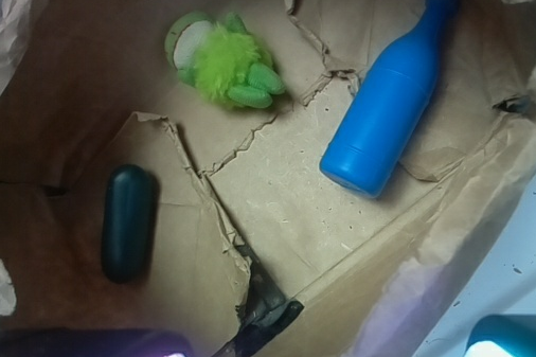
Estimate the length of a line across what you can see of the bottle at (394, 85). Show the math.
Physical span ≈ 3.2 cm
Opposite edges: (368, 71), (428, 104)
Apparent span = sqrt((428 - 368)^2 + (104 - 71)^2) = 68 px
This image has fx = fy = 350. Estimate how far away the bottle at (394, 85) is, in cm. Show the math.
Depth = focal length * physical span / apparent span = 350 * 3.2 / 68 = 16.5 cm
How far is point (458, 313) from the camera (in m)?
0.18
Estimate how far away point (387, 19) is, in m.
0.19
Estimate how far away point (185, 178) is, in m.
0.21
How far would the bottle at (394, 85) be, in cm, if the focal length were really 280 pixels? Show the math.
Depth = focal length * physical span / apparent span = 280 * 3.2 / 68 = 13.2 cm
